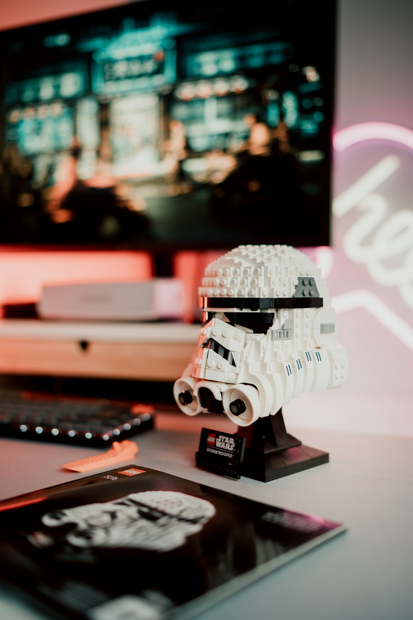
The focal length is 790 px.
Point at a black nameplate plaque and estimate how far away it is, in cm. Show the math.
Position in the image: (221, 452)
Edges: (200, 437), (240, 468)
Apparent size = sqrt((240 - 200)**2 + (468 - 437)**2) = 51 px
Real size ~ 3.8 cm
Depth = focal length * real size / apparent size = 790 * 3.8 / 51 = 58.9 cm
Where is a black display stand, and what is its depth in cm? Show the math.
Position in the image: (275, 451)
Edges: (237, 435), (327, 462)
Apparent size = sqrt((327 - 237)**2 + (462 - 435)**2) = 94 px
Real size ~ 7.2 cm
Depth = focal length * real size / apparent size = 790 * 7.2 / 94 = 60.5 cm
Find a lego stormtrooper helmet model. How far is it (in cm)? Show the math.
Position in the image: (261, 336)
Edges: (225, 413), (300, 251)
Apparent size = sqrt((300 - 225)**2 + (413 - 251)**2) = 179 px
Real size ~ 13.0 cm
Depth = focal length * real size / apparent size = 790 * 13.0 / 179 = 57.4 cm
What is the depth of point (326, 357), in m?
0.60
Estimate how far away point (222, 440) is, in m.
0.59
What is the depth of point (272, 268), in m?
0.58
